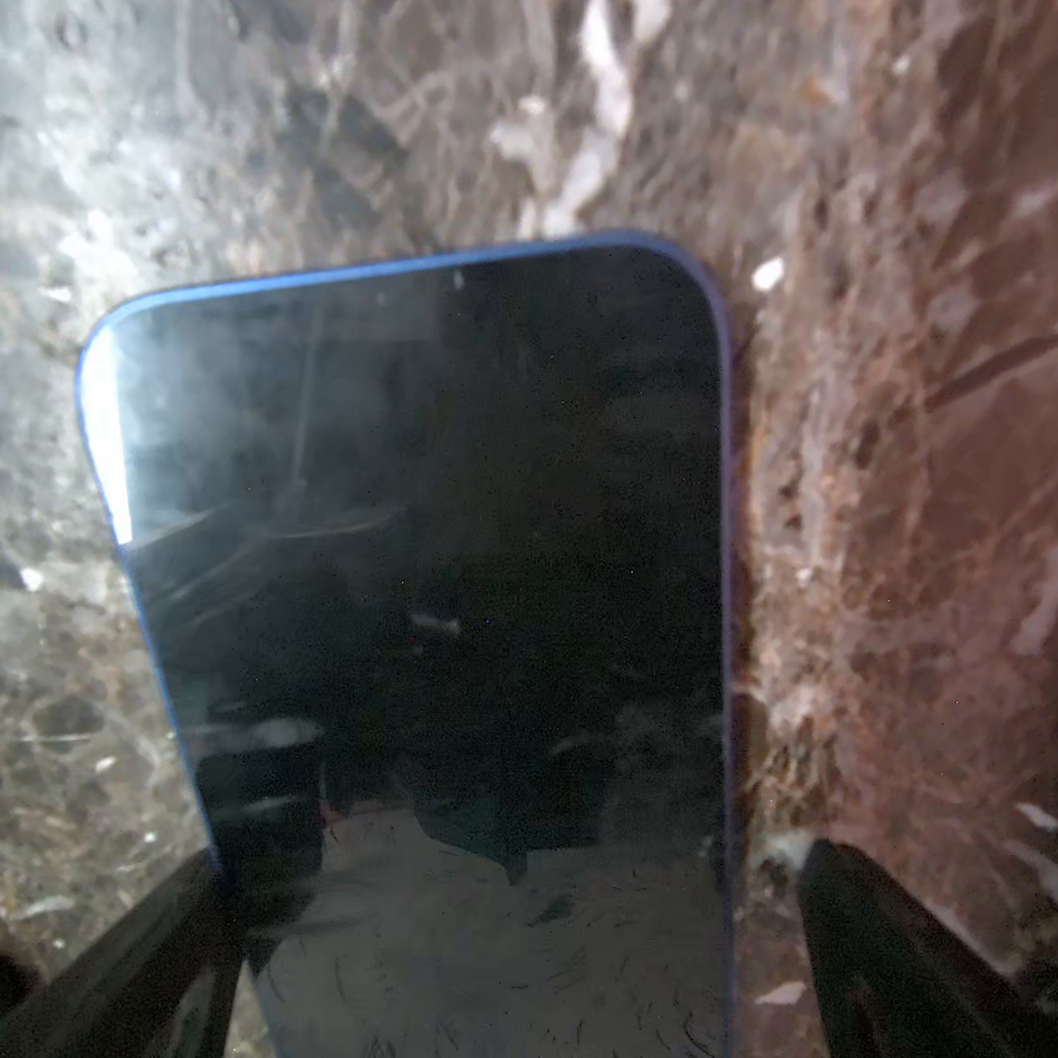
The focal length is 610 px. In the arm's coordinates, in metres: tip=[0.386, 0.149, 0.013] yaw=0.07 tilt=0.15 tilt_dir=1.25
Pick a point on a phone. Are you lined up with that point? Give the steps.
Phone: at (410, 457)
Going straight down, the gripper lands at: (524, 877)
Gap right in the picture ≈ -0.014 m
Gap up in the picture ≈ 0.064 m
Picture right, in the arm's axes = (cos(yaw), sin(yaw)) = (cos(0.07), sin(0.07)) = (0.998, 0.070)
Picture up, in the arm's axes = (-sin(yaw), cos(yaw)) = (-0.070, 0.998)
Move = gap right × picture right + gap up × picture up = -0.014 × (0.998, 0.070) + 0.064 × (-0.070, 0.998) = (-0.018, 0.063) m
Target = tip + move = (0.386, 0.149) + (-0.018, 0.063) = (0.368, 0.212) m
Length of the move = √((-0.018)² + 0.063²) = 0.066 m
Lined up (within 0.02 m)? 0.066 ≥ 0.02, so no
